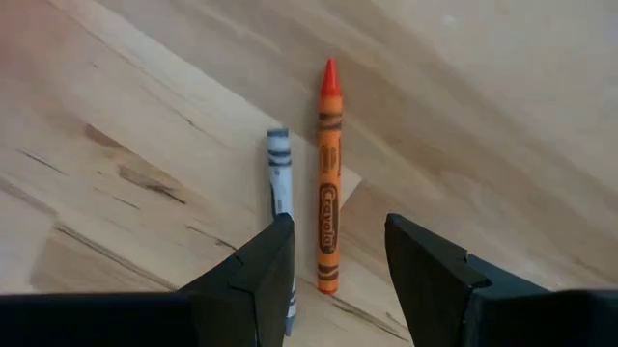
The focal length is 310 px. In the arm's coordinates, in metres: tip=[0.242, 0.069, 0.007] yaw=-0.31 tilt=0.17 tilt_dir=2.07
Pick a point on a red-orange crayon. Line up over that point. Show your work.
Red-orange crayon: pixel (329, 179)
Going straight down, the gripper lands at: (347, 208)
Error right in the image ≈ -0.006 m
Error up in the image ≈ 0.014 m
Image right, in the arm's axes = (cos(yaw), sin(yaw)) = (cos(-0.31), sin(-0.31)) = (0.952, -0.305)
Image up, in the arm's axes = (-sin(yaw), cos(yaw)) = (0.305, 0.952)
Move = error right × image right + error up × image up = -0.006 × (0.952, -0.305) + 0.014 × (0.305, 0.952) = (-0.001, 0.015) m
Target = tip + move = (0.242, 0.069) + (-0.001, 0.015) = (0.241, 0.084) m
Length of the move = √((-0.001)² + 0.015²) = 0.015 m
Lined up before moving (within 0.02 m)? 0.015 < 0.02, so yes
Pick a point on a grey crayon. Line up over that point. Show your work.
Grey crayon: pixel (280, 179)
Going straight down, the gripper lands at: (347, 208)
Error right in the image ≈ -0.025 m
Error up in the image ≈ 0.013 m
Image right, in the arm's axes = (cos(yaw), sin(yaw)) = (cos(-0.31), sin(-0.31)) = (0.952, -0.305)
Image up, in the arm's axes = (-sin(yaw), cos(yaw)) = (0.305, 0.952)
Move = error right × image right + error up × image up = -0.025 × (0.952, -0.305) + 0.013 × (0.305, 0.952) = (-0.020, 0.020) m
Target = tip + move = (0.242, 0.069) + (-0.020, 0.020) = (0.222, 0.089) m
Length of the move = √((-0.020)² + 0.020²) = 0.028 m
Lined up before moving (within 0.02 m)? 0.028 ≥ 0.02, so no
